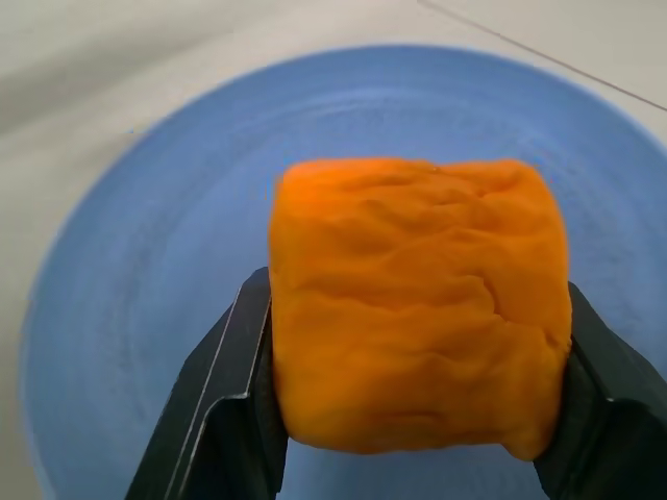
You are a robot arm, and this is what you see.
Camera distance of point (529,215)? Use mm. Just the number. 68
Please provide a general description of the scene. A bright orange, roughly cube-shaped object with a creased surface is held between two black gripper fingers. Beneath it is a round blue plate resting on a pale surface.
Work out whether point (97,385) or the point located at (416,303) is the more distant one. point (97,385)
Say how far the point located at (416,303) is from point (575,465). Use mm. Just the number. 34
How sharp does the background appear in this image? Soft and slightly blurred.
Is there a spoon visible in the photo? No, there is no spoon visible in the photo.
